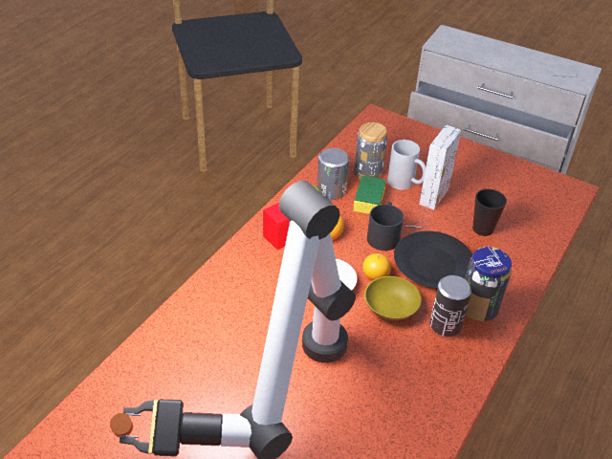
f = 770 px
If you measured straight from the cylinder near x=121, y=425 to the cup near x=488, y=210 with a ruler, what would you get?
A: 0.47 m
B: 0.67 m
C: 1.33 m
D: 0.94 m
D
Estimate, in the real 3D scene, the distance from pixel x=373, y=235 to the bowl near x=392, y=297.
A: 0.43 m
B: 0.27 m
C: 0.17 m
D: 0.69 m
C
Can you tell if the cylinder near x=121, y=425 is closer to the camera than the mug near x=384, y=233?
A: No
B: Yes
B
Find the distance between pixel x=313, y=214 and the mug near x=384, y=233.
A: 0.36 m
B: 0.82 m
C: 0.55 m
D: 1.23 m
C
